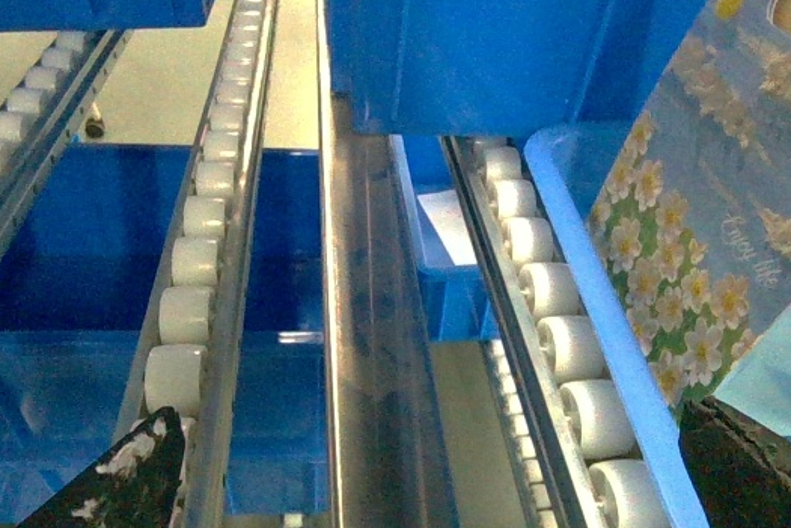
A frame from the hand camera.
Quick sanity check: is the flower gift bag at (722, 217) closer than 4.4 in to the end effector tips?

Nope

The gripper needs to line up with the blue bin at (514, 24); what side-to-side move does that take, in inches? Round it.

The horizontal offset in the image from the tool tip to the blue bin at (514, 24) is 2 in right.

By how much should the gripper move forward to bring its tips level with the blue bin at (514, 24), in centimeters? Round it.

Along where the gripper points, the separation between its tips and the blue bin at (514, 24) is 25 cm.

